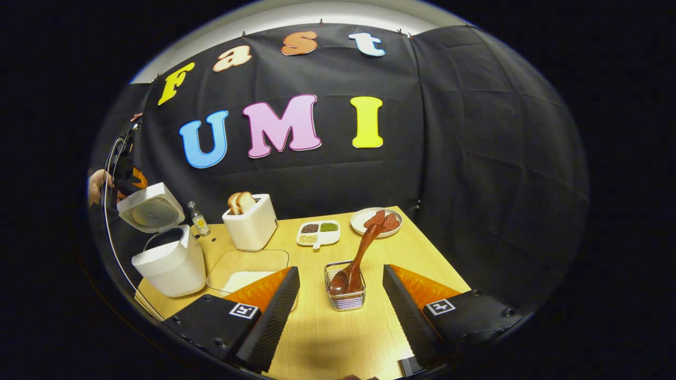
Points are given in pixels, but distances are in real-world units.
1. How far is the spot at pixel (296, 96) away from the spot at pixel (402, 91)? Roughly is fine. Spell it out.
fifty-eight centimetres
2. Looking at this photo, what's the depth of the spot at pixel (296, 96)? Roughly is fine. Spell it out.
sixty-five centimetres
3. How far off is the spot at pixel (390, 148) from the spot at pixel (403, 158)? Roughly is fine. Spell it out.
eleven centimetres
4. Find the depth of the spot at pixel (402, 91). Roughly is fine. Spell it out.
seventy-three centimetres
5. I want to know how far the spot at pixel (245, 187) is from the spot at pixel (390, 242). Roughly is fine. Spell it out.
seventy-one centimetres
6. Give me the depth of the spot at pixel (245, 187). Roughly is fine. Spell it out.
seventy-six centimetres
